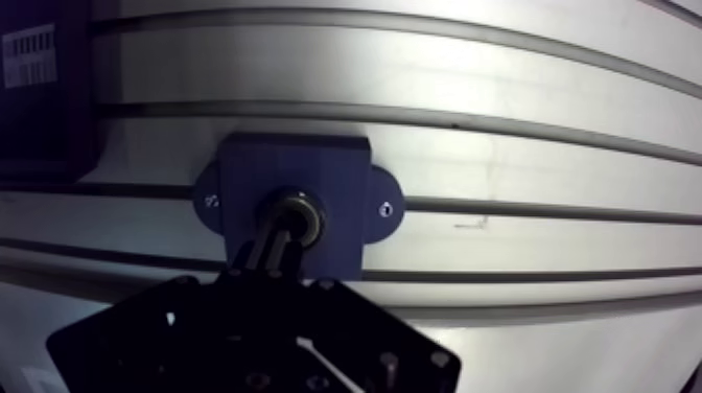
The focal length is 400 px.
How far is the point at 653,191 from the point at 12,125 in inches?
17.55

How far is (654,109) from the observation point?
202 millimetres

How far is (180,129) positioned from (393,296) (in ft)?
0.548

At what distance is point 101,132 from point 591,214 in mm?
321

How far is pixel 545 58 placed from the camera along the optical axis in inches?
7.59

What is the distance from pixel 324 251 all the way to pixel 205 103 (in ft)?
0.342

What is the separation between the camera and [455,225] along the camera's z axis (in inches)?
9.21

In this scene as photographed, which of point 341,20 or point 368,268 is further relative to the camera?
point 368,268

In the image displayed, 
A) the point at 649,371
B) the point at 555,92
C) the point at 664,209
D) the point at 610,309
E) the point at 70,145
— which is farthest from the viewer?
the point at 649,371

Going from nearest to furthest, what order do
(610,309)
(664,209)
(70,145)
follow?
(70,145) < (664,209) < (610,309)

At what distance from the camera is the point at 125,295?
248 mm

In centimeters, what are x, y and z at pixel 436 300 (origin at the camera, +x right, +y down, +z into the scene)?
(5.9, 6.2, 25.8)

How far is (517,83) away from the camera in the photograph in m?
0.199

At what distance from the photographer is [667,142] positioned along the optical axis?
0.691 feet

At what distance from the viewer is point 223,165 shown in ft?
0.625

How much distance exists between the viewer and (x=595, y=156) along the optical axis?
21.6 cm

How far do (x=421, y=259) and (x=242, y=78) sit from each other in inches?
5.84

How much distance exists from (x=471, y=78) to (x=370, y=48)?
5.6cm

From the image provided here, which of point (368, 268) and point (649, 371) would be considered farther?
point (649, 371)

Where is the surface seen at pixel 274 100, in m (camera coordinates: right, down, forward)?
(-0.038, -0.056, 0.204)

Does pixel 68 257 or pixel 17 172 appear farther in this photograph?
pixel 68 257

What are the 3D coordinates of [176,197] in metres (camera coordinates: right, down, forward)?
(-0.103, -0.006, 0.227)

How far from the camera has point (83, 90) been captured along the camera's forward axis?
7.20 inches
